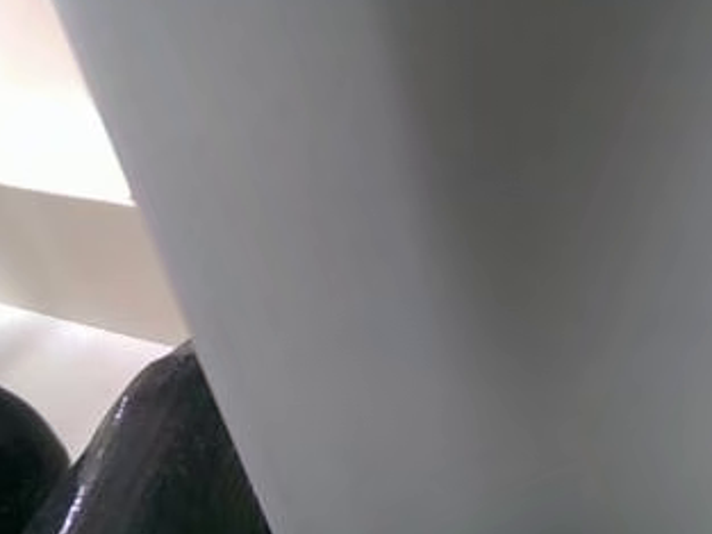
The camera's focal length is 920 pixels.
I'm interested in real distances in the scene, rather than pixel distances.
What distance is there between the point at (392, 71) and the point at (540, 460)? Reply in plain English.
The straight-line distance between the point at (392, 71) and the point at (540, 460) is 2.2 centimetres.
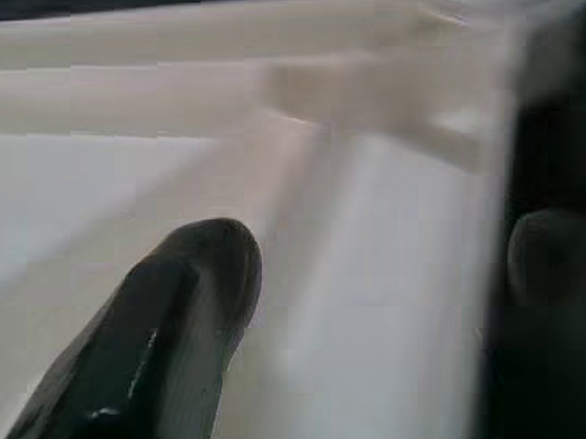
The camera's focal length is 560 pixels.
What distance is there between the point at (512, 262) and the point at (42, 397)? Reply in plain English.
The straight-line distance between the point at (512, 262) and the point at (42, 397) is 7.8 centimetres.
